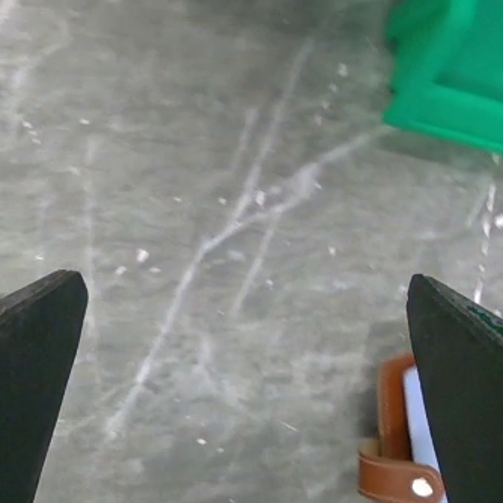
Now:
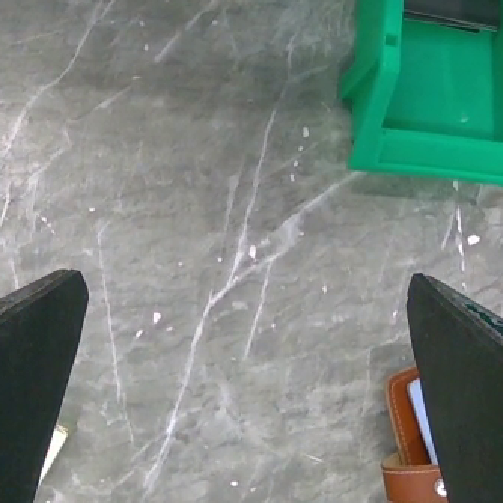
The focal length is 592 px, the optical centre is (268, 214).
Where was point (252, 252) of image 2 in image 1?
[259, 198]
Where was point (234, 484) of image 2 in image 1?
[201, 441]
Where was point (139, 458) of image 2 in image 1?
[103, 403]
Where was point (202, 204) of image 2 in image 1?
[212, 134]
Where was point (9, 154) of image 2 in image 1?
out of view
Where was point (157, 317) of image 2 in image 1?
[143, 255]
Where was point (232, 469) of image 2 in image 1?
[202, 426]
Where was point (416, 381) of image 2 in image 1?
[413, 371]
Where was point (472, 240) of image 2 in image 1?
[500, 221]
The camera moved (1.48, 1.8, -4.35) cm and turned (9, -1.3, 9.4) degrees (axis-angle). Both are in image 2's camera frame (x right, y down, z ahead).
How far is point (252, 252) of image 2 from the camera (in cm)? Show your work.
In image 1: (259, 198)
Lens distortion: small
Without the rotation = (259, 198) rotated by (-9, 1.3, -9.4) degrees = (278, 292)
Disparity in y = 292 - 252 = 40 px
Pixels from centre = 292 - 214 = 78 px
Depth = (focal length · move down - pixels from centre · move ahead) / disparity = (592 · 1.8 - 78 · (-4.35)) / 40 = (1065.6 - (-339.3)) / 40 = 1404.9 / 40 = 35.1 cm
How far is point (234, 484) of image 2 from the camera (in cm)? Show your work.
In image 1: (201, 441)
Lens distortion: small
Without the rotation = (201, 441) rotated by (-9, 1.3, -9.4) degrees = (259, 562)
Disparity in y = 562 - 484 = 78 px
Pixels from centre = 562 - 214 = 348 px
Depth = (focal length · move down - pixels from centre · move ahead) / disparity = (592 · 1.8 - 348 · (-4.35)) / 78 = (1065.6 - (-1513.8)) / 78 = 2579.4 / 78 = 33.1 cm
